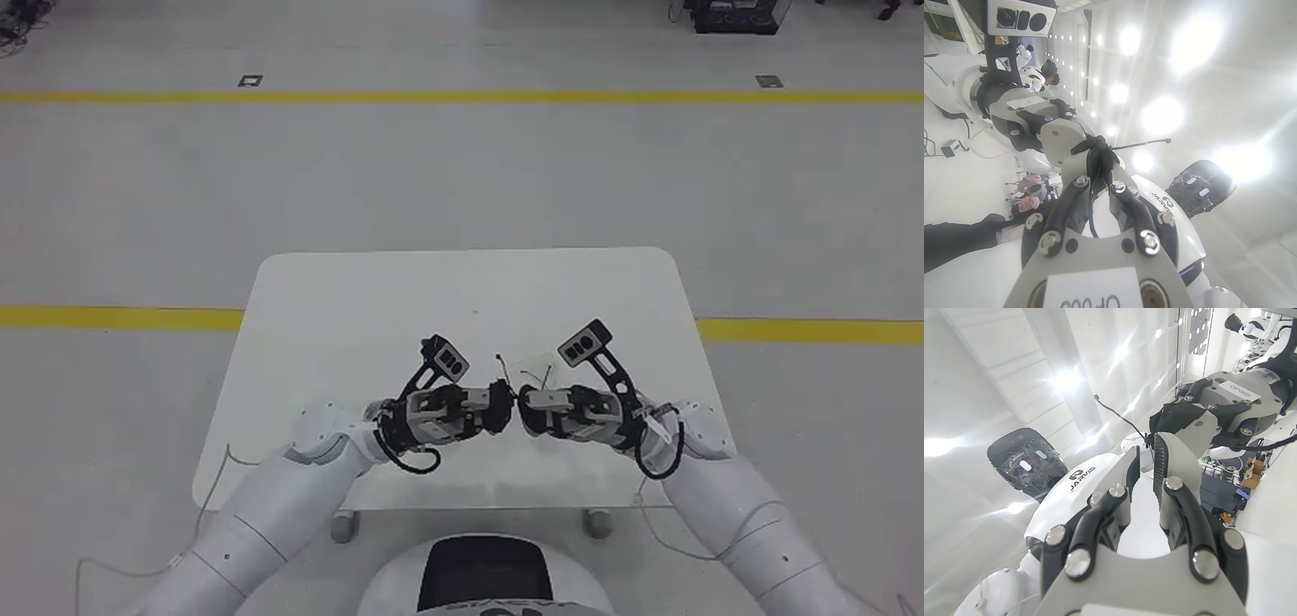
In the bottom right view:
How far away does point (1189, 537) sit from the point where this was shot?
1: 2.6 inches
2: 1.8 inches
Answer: 1
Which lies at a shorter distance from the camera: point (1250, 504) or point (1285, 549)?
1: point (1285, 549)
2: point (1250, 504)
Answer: 1
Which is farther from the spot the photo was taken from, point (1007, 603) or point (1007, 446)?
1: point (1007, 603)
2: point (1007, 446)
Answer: 2
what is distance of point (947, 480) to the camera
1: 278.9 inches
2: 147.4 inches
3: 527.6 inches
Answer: 2
